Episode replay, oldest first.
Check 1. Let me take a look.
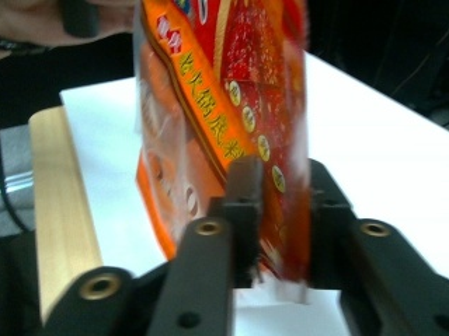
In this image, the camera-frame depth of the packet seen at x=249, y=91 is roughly 9.5 cm.
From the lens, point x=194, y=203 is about 16.1 cm away.
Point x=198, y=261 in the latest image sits 6.3 cm from the camera.
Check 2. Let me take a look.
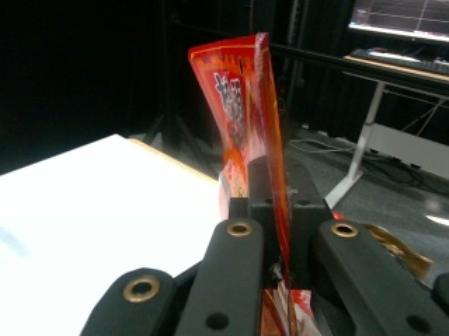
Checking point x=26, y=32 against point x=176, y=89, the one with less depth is point x=26, y=32.
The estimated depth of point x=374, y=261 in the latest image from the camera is 5.9 cm.
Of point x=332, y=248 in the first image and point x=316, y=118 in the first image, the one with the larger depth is point x=316, y=118 in the first image.
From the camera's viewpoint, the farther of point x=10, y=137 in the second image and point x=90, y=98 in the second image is point x=90, y=98 in the second image.
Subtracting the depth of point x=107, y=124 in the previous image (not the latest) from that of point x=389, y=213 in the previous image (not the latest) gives -14.2 cm.
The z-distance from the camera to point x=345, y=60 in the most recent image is 104.3 cm.
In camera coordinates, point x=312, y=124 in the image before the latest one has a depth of 45.8 cm.
